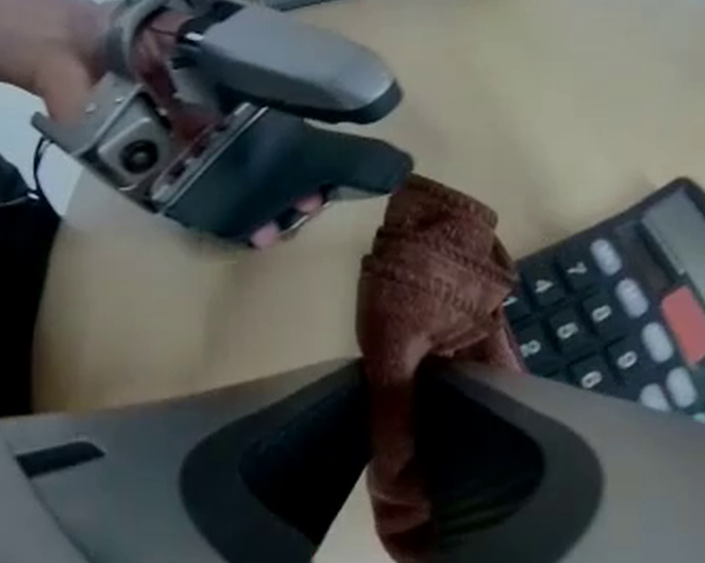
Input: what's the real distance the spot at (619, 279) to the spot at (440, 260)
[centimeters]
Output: 8.4 cm
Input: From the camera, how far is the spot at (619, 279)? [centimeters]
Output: 10.8 cm
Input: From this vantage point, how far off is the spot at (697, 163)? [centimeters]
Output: 14.1 cm
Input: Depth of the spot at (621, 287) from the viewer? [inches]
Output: 4.2 in
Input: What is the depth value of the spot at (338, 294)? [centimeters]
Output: 17.1 cm
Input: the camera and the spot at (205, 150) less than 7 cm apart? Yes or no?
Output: No
